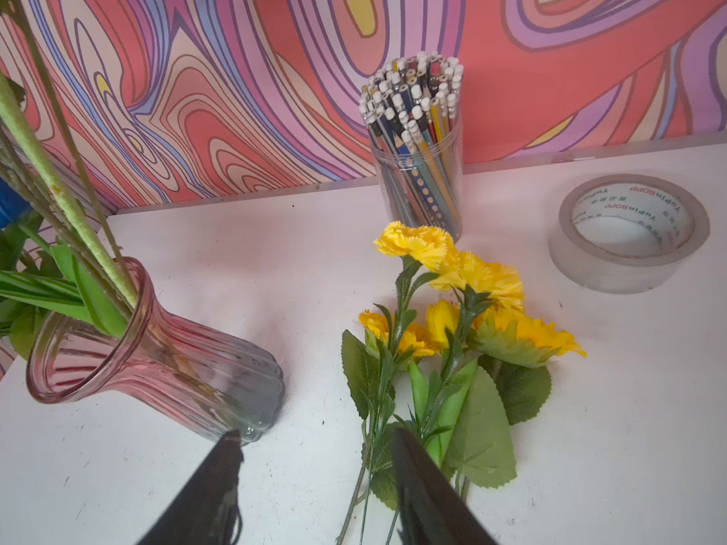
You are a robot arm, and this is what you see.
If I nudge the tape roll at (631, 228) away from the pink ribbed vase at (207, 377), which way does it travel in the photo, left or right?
Right
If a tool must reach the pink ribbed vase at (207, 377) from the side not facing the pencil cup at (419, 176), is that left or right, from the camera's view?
Left
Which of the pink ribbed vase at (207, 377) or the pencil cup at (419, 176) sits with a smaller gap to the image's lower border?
The pink ribbed vase
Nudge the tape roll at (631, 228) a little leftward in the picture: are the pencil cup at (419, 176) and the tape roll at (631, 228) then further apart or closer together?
Closer together
